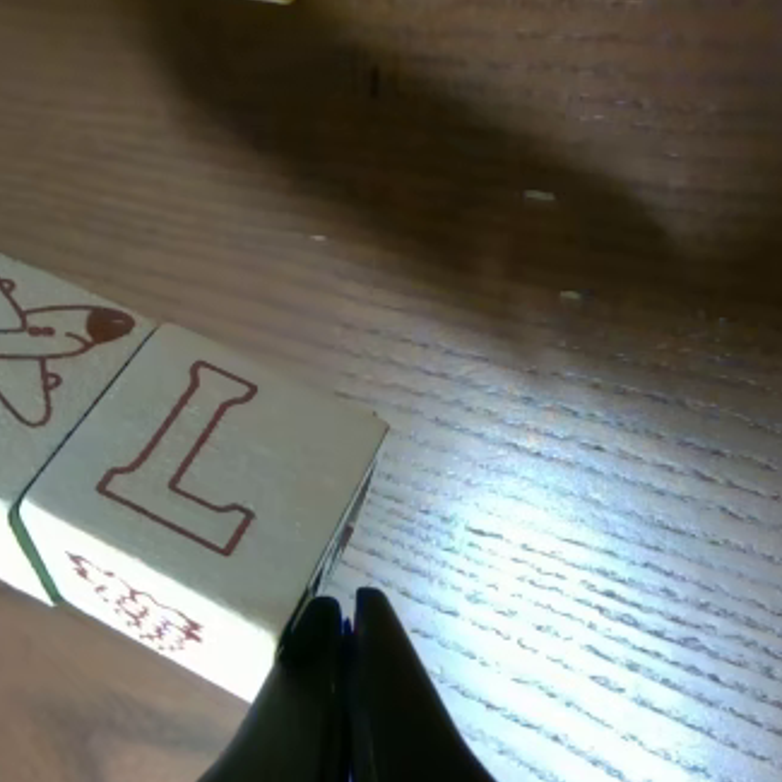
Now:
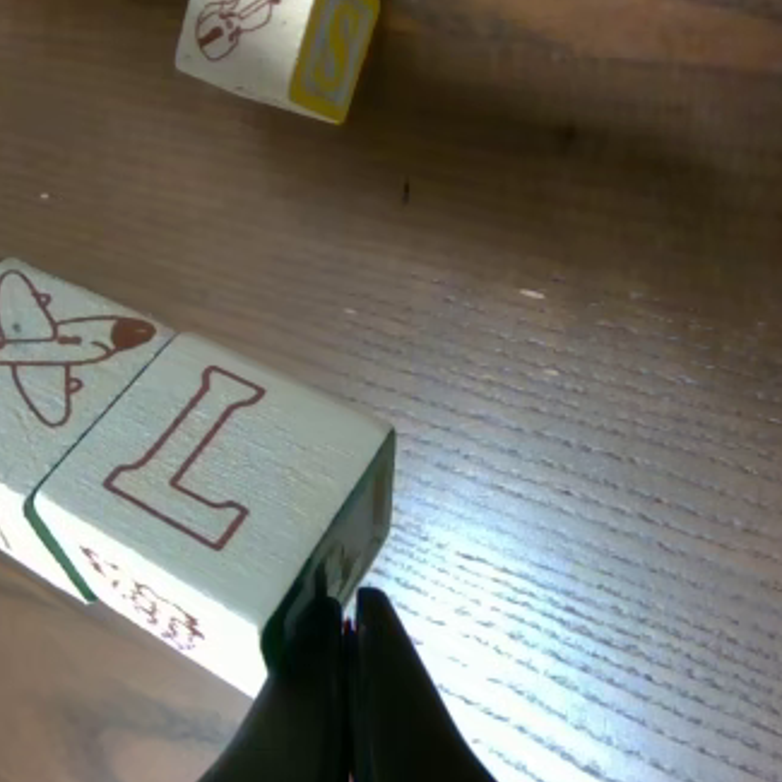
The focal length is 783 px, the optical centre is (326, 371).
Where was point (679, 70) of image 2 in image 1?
out of view
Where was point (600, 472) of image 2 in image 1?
[640, 420]
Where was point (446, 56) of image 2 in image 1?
out of view
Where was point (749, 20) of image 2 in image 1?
out of view
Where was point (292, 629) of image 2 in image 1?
on the gripper
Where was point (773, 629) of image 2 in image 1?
out of view
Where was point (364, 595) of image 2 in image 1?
on the gripper
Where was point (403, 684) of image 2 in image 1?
on the gripper
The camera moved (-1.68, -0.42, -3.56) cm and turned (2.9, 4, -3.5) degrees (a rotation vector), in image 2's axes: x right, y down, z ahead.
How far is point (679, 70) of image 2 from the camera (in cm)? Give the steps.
Match in image 1: out of view, so can't triangulate
Depth: about 15.6 cm
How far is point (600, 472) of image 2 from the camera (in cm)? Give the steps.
Match in image 1: (640, 420)
Lens distortion: small
Without the rotation = (640, 420) rotated by (-2.9, -4, 3.5) degrees = (575, 475)
Parallax in x = 575 - 600 = -25 px
Pixels from centre = 575 - 326 = 249 px
Depth = (focal length * move right - pixels from centre * move ahead) / parallax = (783 * (-1.68) - 249 * (-3.56)) / (-25) = (-1315.44 - (-886.44)) / (-25) = -429 / (-25) = 17.2 cm
